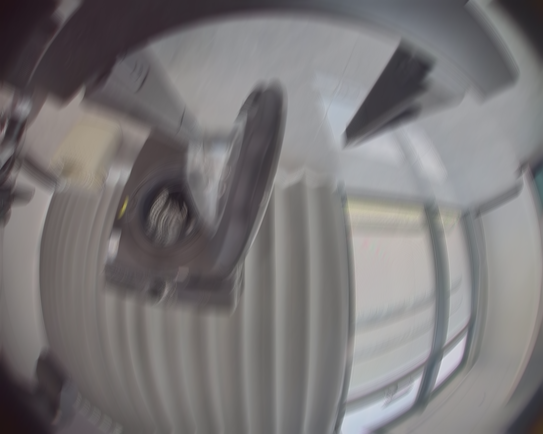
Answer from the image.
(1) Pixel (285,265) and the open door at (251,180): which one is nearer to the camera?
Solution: the open door at (251,180)
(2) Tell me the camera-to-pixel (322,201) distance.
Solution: ~110.5 centimetres
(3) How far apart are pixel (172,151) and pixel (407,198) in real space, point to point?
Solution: ~210.8 centimetres
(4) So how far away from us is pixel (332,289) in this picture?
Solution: ~88.6 centimetres
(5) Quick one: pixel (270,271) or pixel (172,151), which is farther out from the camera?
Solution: pixel (270,271)
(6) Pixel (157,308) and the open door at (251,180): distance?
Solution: ~112.6 centimetres
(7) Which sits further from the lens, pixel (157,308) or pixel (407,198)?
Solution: pixel (407,198)
